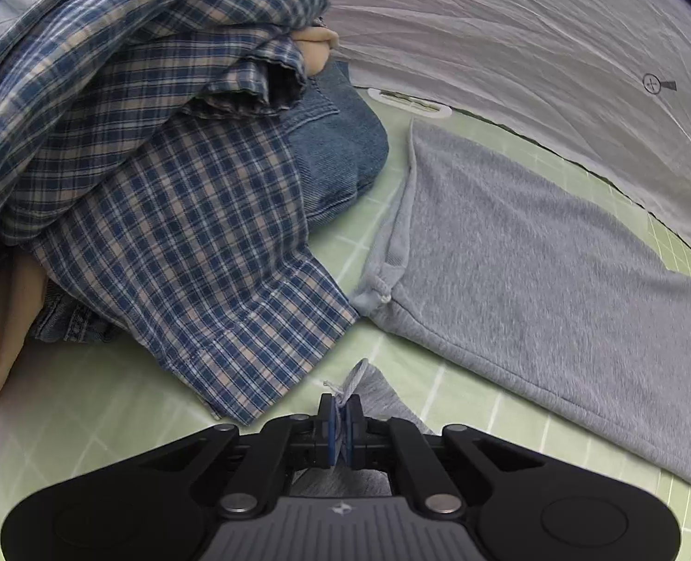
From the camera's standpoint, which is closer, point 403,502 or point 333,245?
point 403,502

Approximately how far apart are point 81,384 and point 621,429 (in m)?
0.342

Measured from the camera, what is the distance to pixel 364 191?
0.262m

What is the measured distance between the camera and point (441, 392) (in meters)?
0.181

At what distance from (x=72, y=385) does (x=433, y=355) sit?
220 millimetres

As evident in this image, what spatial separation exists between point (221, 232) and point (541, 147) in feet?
1.264

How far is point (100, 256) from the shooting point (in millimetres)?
117

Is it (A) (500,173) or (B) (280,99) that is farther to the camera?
(A) (500,173)

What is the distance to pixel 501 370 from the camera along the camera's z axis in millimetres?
180

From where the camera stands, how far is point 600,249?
26.0 centimetres

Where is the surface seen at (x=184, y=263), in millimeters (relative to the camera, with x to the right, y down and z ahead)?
(-75, -10, 150)

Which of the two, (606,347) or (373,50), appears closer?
(606,347)

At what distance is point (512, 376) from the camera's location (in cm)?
17.8

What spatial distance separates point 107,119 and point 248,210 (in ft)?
0.267

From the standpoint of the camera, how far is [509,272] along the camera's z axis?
0.232 metres

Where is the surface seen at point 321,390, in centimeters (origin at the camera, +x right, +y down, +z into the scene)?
(-1.2, 5.7, 17.5)

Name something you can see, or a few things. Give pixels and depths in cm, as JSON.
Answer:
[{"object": "plaid shirt", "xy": [178, 214], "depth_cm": 14.1}]

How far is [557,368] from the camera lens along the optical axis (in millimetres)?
187
